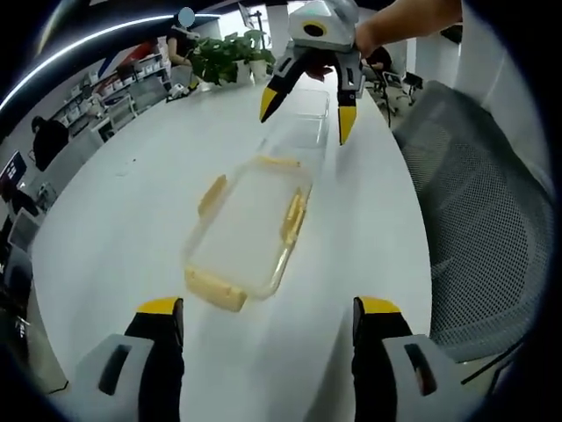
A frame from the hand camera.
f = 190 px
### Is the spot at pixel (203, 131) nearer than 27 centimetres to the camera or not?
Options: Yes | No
No

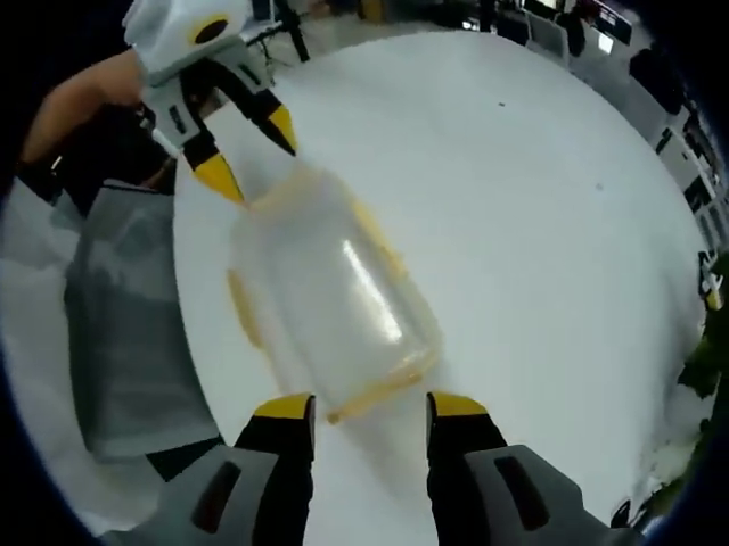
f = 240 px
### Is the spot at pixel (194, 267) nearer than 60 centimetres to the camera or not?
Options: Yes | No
Yes

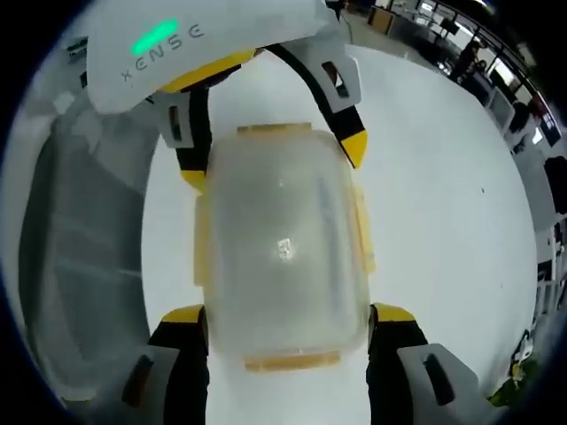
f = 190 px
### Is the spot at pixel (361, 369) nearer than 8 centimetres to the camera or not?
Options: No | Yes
No

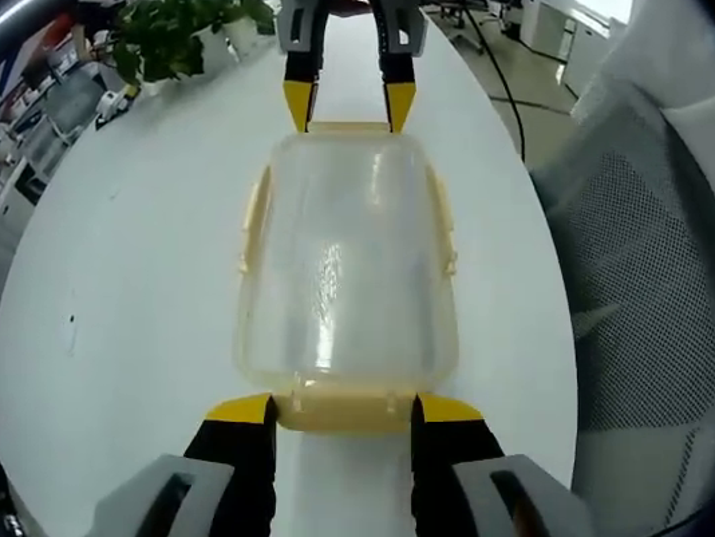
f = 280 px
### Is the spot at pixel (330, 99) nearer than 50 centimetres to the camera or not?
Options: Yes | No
Yes

